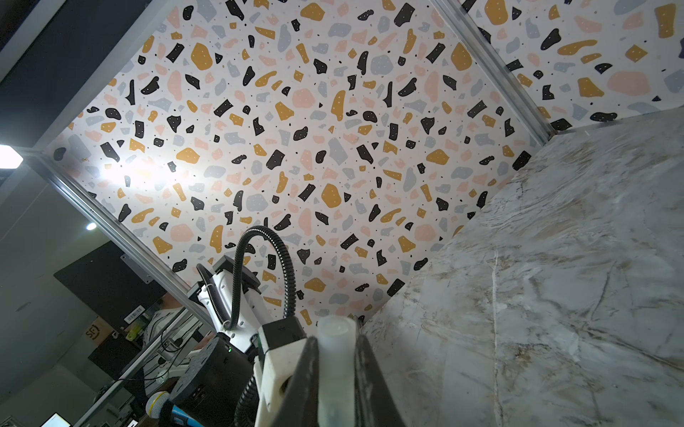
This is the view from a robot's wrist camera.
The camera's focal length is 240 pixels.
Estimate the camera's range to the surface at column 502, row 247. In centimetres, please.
approx. 48.2 cm
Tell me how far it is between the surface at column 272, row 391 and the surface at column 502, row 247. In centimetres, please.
approx. 50.3 cm
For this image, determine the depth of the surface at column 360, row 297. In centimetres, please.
approx. 72.5 cm
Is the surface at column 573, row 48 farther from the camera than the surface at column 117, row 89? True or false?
false
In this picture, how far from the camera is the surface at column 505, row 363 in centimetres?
approx. 32.6 cm
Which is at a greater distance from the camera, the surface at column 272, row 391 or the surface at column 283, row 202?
the surface at column 283, row 202
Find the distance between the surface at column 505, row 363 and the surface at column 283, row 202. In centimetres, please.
approx. 57.5 cm
